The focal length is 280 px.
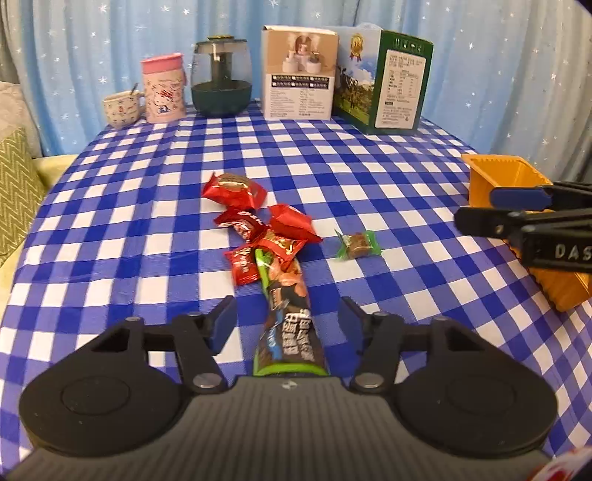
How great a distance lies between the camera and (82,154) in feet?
1.239

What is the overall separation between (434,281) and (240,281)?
176 millimetres

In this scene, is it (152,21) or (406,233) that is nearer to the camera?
(406,233)

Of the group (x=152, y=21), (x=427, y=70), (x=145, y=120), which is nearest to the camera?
(x=427, y=70)

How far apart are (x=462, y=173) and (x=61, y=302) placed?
0.572 metres

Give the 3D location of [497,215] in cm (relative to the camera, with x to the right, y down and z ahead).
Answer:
(12.3, -1.1, 12.8)

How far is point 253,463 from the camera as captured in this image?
3.6cm

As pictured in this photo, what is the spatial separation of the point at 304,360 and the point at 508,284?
254 mm

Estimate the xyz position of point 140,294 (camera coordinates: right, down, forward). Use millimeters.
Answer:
(-122, 50, 201)

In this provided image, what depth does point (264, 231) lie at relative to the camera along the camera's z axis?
0.814 feet

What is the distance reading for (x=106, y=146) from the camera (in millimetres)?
402

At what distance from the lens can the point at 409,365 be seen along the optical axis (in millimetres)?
168

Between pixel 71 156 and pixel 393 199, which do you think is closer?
pixel 393 199

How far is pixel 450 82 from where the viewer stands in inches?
26.45

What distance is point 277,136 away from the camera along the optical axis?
0.434m

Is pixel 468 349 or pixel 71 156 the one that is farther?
pixel 71 156

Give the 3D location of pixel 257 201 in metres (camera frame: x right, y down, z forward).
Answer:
(-0.032, -0.034, 0.284)

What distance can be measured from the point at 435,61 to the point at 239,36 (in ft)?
1.933

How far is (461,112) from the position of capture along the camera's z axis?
732 mm

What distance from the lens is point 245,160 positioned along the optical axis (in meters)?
0.363

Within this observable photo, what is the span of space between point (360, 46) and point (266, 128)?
0.770 ft

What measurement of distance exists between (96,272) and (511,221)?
32.0 cm

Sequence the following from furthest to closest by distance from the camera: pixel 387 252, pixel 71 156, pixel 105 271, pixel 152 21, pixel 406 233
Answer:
pixel 71 156 > pixel 152 21 > pixel 406 233 > pixel 387 252 > pixel 105 271
